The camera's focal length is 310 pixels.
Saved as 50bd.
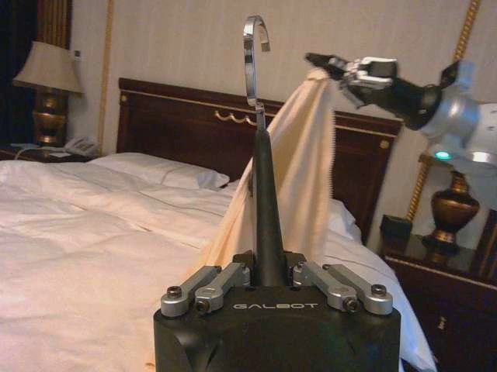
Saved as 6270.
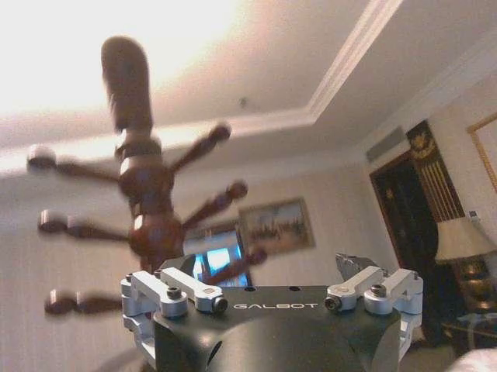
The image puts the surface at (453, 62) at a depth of 2.44 metres.
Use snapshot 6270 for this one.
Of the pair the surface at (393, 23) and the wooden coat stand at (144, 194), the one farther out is the surface at (393, 23).
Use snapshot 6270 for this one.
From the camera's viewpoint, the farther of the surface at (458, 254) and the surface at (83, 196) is the surface at (83, 196).
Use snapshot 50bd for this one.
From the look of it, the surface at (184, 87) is 2.12 metres from the camera.
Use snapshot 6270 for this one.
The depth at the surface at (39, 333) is 3.04 metres.
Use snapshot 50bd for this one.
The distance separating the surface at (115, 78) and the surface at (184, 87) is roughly 0.65 metres.
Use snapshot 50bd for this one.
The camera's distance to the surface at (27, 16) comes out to 2.64 metres.
